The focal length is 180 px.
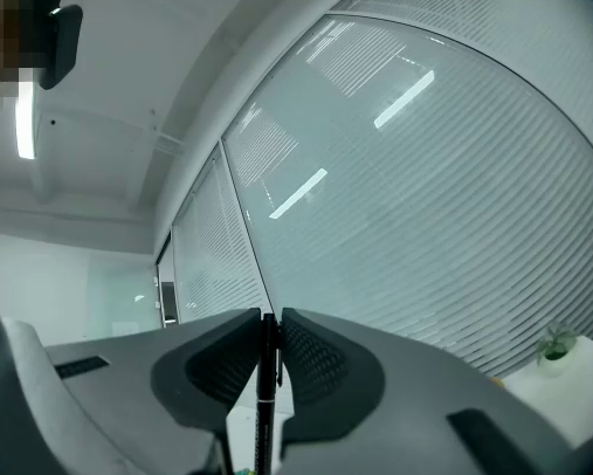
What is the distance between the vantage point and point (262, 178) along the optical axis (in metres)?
0.767

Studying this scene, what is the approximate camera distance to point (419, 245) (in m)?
0.393

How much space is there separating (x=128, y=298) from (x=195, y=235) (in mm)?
1530

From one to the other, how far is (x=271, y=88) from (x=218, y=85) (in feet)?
3.493

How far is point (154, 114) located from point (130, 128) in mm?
356

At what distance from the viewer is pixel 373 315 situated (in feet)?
1.447

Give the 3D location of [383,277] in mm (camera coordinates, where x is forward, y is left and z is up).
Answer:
(440, -225, -106)

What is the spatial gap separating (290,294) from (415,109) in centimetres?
70.4

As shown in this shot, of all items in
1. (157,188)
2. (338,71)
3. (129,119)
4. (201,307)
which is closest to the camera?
(338,71)

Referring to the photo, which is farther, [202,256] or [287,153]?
[202,256]

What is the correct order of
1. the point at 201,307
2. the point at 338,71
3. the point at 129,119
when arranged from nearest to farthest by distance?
the point at 338,71 → the point at 201,307 → the point at 129,119

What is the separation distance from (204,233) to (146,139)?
5.280 ft

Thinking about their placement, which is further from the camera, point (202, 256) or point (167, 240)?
point (167, 240)

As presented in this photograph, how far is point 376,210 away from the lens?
465 mm

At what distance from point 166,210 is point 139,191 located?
0.882 m

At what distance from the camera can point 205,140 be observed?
4.075 feet

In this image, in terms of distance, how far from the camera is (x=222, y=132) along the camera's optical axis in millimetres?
1058

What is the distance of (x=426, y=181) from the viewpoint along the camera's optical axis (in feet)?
1.266

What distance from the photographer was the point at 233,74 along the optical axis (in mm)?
1124

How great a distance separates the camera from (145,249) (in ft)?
6.632

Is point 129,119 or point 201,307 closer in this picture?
point 201,307

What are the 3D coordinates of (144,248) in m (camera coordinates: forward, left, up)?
(2.016, 2.179, -0.199)

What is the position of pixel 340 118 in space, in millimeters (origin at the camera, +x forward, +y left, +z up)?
(541, -166, 412)
